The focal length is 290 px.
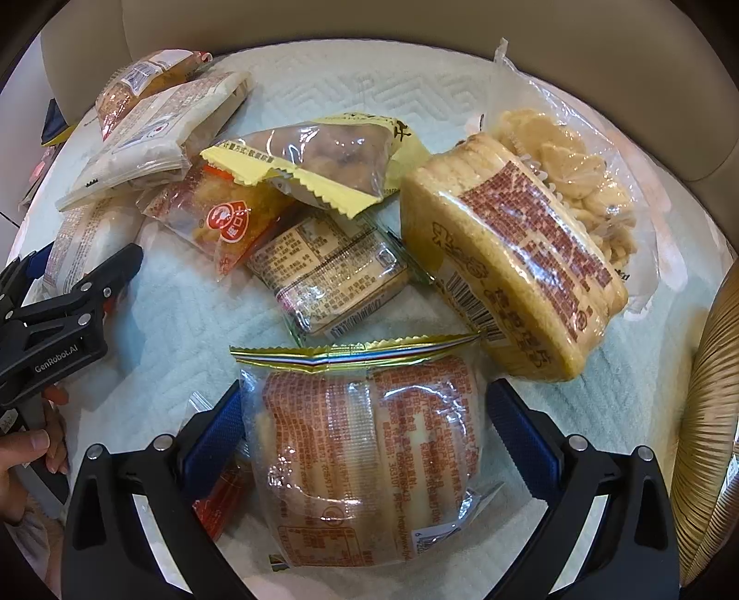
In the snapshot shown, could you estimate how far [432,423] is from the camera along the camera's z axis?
89 millimetres

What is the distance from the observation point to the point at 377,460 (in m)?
0.085

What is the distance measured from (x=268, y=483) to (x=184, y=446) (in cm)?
3.6

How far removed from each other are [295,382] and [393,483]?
50mm

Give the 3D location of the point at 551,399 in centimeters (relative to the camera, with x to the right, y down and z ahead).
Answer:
(9.1, 4.9, 11.5)

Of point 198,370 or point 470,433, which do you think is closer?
point 470,433

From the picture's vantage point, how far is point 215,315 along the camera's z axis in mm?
141

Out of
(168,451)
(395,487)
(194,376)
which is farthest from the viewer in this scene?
(194,376)

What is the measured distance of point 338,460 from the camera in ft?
0.280

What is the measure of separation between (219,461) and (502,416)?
0.337 ft

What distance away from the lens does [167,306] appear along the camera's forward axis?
144 mm

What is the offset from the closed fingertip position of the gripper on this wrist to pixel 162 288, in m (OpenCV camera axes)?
(-0.136, -0.046, 0.019)

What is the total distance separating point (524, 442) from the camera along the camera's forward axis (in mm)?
75

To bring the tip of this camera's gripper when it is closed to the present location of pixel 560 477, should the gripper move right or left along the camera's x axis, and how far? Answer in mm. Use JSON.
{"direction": "right", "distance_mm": 50}

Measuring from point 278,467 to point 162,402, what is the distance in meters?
0.099

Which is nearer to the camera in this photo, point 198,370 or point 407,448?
point 407,448

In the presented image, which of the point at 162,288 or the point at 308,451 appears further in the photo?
the point at 162,288

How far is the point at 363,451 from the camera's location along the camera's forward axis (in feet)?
0.283

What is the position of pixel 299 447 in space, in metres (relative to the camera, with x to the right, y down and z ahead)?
(-0.024, 0.050, 0.087)

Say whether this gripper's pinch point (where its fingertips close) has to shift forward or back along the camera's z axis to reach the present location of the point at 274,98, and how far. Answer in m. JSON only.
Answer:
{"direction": "forward", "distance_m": 0.070}

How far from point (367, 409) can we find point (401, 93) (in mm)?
237

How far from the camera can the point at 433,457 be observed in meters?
0.084

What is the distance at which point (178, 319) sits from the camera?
5.55 inches

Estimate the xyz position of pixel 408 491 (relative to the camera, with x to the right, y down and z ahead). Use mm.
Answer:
(13, 65, 80)

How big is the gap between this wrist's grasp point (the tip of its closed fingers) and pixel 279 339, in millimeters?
50

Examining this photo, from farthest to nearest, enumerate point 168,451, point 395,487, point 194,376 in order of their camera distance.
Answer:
point 194,376 > point 395,487 > point 168,451
